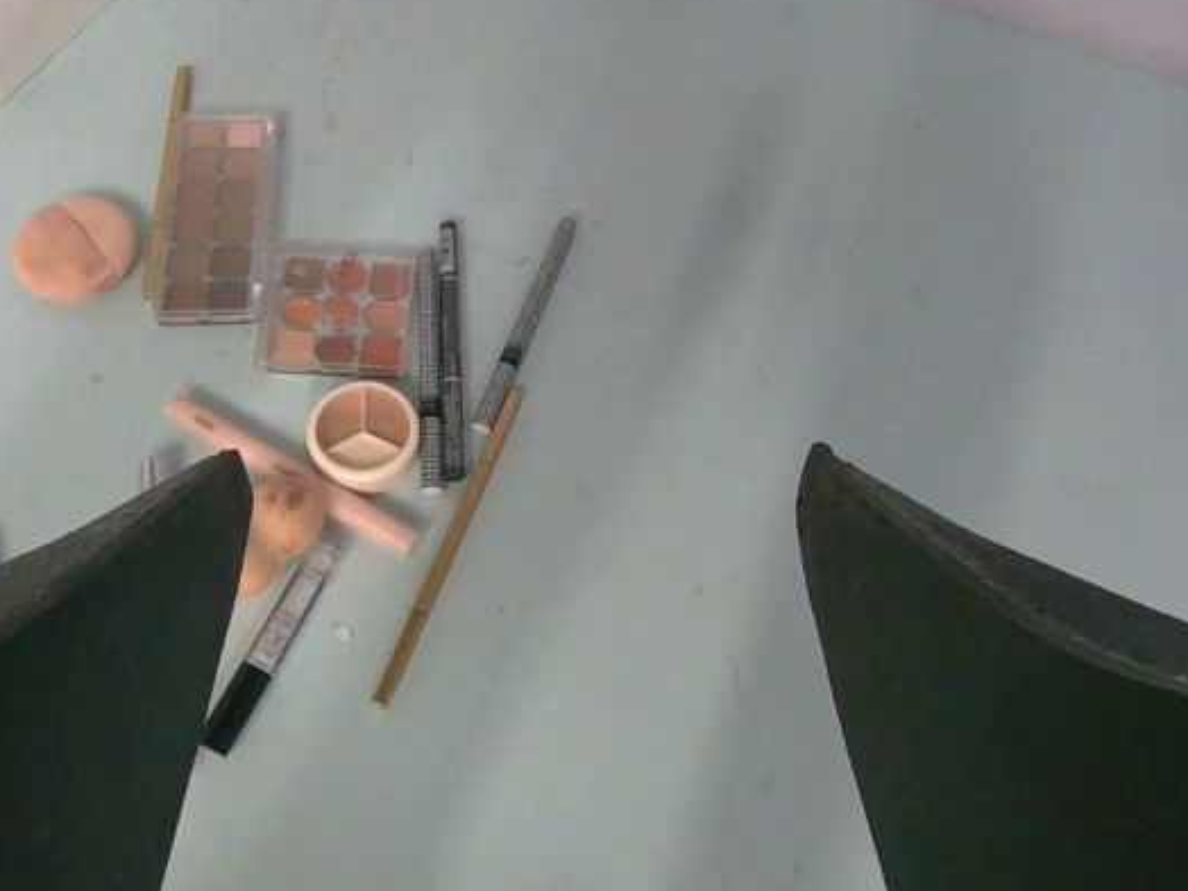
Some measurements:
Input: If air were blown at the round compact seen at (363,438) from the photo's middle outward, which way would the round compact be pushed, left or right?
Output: Left.
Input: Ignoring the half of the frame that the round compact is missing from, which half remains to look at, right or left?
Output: Left.
